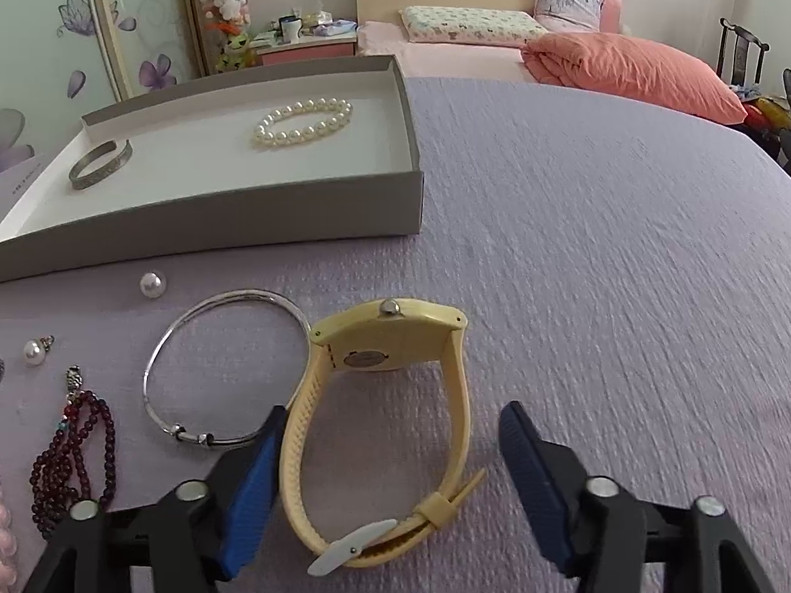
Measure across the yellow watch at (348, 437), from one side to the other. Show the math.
True size ≈ 5.1 cm
Edge pixels: (281, 445), (470, 423)
Size in the image = √((470 − 281)² + (445 − 423)²) = 190 px
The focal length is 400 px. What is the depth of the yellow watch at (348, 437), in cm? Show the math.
Depth = focal length × true size ÷ size in the image = 400 × 5.1 ÷ 190 = 10.7 cm
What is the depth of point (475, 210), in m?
0.197
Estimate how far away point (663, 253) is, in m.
0.179
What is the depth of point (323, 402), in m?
0.131
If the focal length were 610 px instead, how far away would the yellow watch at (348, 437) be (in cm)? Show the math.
Depth = focal length × true size ÷ size in the image = 610 × 5.1 ÷ 190 = 16.4 cm
